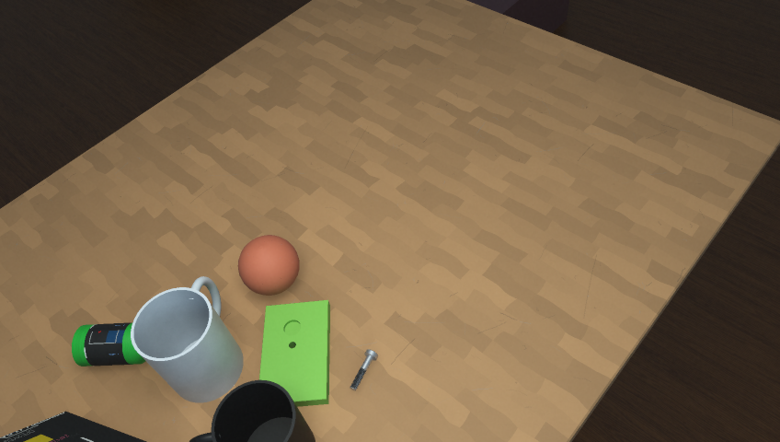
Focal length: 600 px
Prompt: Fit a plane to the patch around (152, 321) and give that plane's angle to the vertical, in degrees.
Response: Roughly 0°

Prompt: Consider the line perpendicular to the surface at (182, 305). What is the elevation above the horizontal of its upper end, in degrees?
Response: Roughly 0°

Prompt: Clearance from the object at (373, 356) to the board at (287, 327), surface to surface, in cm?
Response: Roughly 2.4 cm

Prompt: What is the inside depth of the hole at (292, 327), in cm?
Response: Roughly 0.4 cm

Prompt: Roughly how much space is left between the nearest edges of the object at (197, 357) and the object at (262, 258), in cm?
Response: Roughly 3.0 cm

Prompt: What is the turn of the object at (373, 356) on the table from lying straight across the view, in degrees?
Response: Roughly 63°

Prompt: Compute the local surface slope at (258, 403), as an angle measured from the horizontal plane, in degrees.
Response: Roughly 90°

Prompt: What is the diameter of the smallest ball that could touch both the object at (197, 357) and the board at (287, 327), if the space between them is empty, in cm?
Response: Roughly 2.5 cm

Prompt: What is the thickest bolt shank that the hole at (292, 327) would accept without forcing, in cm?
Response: Roughly 2.0 cm

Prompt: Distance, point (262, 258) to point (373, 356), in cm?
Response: Roughly 17.2 cm

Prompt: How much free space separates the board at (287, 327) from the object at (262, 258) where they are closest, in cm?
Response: Roughly 1.2 cm

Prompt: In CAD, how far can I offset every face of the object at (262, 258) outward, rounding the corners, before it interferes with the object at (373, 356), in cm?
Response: Roughly 12.4 cm

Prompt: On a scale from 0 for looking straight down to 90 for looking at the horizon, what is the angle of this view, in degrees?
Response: Roughly 38°

